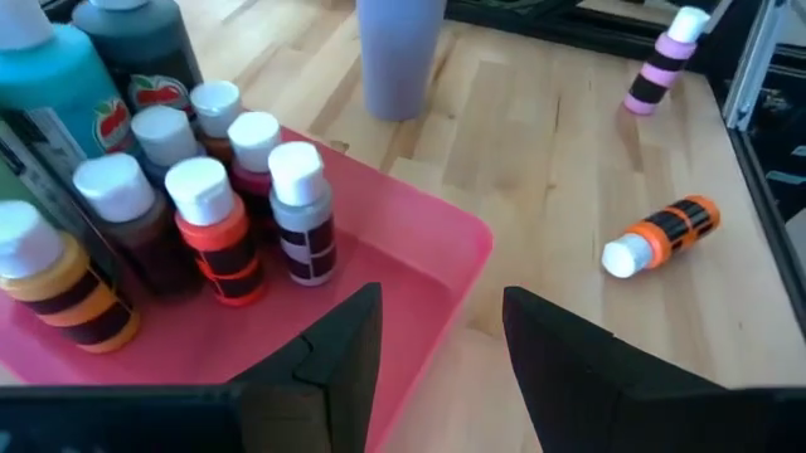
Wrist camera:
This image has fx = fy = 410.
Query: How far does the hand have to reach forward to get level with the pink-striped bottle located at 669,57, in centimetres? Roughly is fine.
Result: 32cm
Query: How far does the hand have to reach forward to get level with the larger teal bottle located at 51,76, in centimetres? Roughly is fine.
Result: 9cm
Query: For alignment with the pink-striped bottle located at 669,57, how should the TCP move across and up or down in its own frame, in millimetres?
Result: 239mm right and 79mm up
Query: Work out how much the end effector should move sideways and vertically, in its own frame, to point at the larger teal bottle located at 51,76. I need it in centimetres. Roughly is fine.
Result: 17cm left and 6cm up
